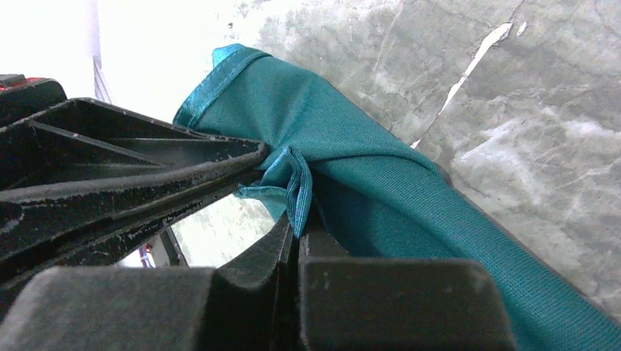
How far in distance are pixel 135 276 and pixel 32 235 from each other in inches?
3.02

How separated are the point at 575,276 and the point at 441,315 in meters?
0.077

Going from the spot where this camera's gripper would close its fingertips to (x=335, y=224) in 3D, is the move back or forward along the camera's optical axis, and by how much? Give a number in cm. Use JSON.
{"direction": "back", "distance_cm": 1.9}

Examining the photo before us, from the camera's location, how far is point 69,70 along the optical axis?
1.681 feet

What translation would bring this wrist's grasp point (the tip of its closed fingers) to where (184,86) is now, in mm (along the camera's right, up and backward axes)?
(-100, 89, -106)

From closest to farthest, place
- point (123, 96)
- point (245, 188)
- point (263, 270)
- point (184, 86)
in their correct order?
1. point (263, 270)
2. point (245, 188)
3. point (184, 86)
4. point (123, 96)

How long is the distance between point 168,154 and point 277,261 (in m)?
0.068

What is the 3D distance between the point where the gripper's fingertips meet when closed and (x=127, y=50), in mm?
349

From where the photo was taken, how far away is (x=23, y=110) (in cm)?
10.9

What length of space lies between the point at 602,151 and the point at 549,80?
21 mm

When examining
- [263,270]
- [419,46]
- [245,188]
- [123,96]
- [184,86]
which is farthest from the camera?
[123,96]

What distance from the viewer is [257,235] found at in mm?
207

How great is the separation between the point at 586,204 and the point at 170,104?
0.299 m

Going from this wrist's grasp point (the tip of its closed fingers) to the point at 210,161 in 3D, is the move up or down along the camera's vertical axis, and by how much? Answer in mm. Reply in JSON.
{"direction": "up", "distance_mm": 23}

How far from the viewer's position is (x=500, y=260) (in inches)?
3.48

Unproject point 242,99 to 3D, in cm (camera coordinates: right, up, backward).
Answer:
(-3.2, 3.2, -13.7)

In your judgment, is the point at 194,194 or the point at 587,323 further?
the point at 194,194

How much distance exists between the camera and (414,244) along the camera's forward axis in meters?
0.110

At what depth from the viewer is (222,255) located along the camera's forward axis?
0.257 metres

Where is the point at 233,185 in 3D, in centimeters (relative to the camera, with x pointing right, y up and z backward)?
(-3.1, -0.4, -11.9)

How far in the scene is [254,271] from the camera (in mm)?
75

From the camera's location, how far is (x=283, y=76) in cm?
13.3

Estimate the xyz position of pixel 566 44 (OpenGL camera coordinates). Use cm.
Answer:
(6.0, 3.1, -7.5)

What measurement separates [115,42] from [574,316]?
50.6 cm

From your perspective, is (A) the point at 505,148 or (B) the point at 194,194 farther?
(B) the point at 194,194

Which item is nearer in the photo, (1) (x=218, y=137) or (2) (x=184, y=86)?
(1) (x=218, y=137)

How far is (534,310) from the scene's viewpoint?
8.4 cm
